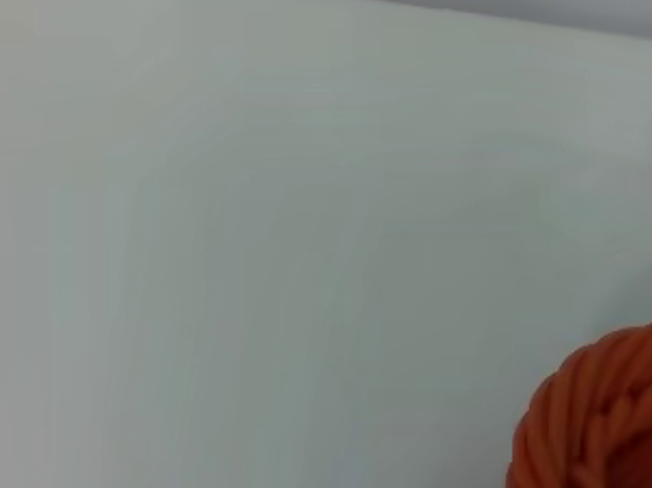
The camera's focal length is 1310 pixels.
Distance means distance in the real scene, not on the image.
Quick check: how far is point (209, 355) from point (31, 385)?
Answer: 3.8 centimeters.
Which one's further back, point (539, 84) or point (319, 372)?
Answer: Point (539, 84).
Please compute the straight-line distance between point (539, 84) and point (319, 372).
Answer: 11.3 centimeters.
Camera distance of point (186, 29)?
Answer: 34.1 centimeters.
